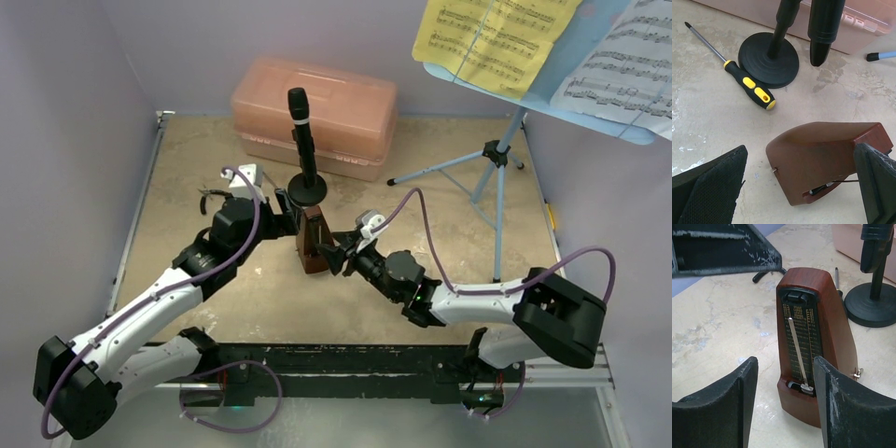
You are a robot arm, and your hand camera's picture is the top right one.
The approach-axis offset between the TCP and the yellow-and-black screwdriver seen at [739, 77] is 17.7cm.
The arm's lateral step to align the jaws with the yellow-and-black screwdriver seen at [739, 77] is 11.1cm to the left.
